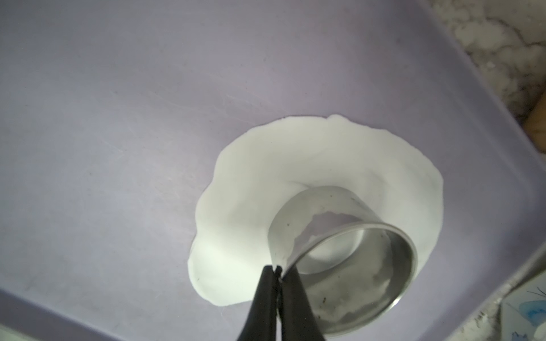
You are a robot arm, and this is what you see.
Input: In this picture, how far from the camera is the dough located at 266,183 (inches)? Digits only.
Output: 4.6
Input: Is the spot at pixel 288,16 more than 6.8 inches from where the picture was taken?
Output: Nope.
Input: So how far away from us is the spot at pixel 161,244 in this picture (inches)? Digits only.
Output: 4.7
